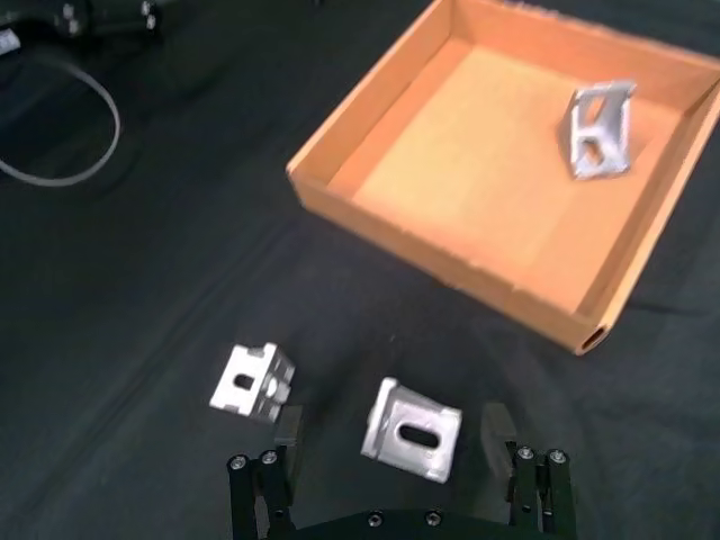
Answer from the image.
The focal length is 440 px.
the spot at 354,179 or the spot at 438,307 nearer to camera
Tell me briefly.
Going with the spot at 438,307.
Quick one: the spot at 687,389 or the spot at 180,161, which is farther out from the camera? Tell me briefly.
Looks like the spot at 180,161.
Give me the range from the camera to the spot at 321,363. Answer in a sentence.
The depth is 25.5 cm.
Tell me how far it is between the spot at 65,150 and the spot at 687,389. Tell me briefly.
Roughly 45.6 cm.
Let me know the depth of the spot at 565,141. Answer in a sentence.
It's 29.4 cm away.
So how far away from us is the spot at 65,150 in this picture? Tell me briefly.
Around 35.5 cm.
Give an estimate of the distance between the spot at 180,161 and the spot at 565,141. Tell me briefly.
Somewhere around 27.7 cm.
